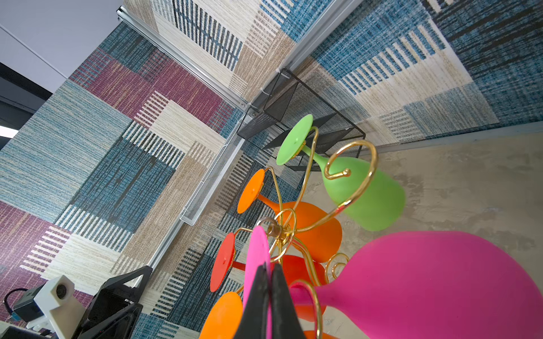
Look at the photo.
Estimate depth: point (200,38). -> 614mm
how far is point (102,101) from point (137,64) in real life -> 177mm
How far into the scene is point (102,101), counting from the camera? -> 672mm
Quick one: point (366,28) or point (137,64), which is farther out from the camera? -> Point (137,64)
